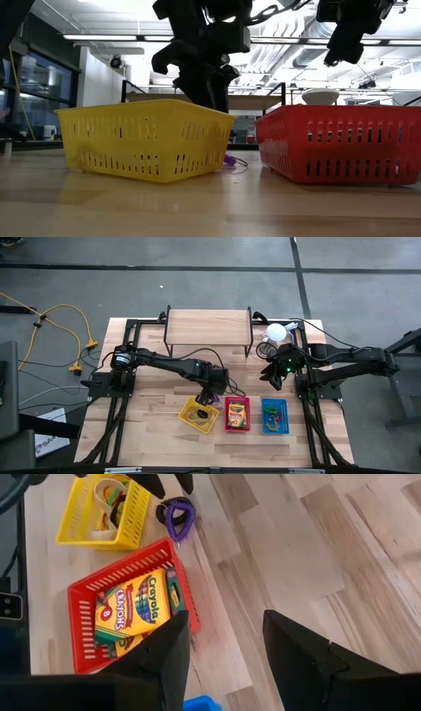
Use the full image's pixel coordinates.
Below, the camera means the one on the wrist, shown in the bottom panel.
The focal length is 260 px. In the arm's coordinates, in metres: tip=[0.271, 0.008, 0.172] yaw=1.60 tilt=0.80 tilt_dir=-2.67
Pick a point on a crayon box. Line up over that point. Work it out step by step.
Crayon box: pixel (132, 614)
Going straight down, the gripper lands at: (289, 650)
Gap right in the picture ≈ -0.163 m
Gap up in the picture ≈ 0.041 m
Picture right, in the arm's axes = (cos(yaw), sin(yaw)) = (cos(1.60), sin(1.60)) = (-0.029, 1.000)
Picture up, in the arm's axes = (-sin(yaw), cos(yaw)) = (-1.000, -0.029)
Move = gap right × picture right + gap up × picture up = -0.163 × (-0.029, 1.000) + 0.041 × (-1.000, -0.029) = (-0.036, -0.164) m
Target = tip + move = (0.271, 0.008) + (-0.036, -0.164) = (0.235, -0.156) m
Length of the move = √((-0.036)² + (-0.164)²) = 0.168 m
Lined up before the move (within 0.02 m)? 0.168 ≥ 0.02, so no
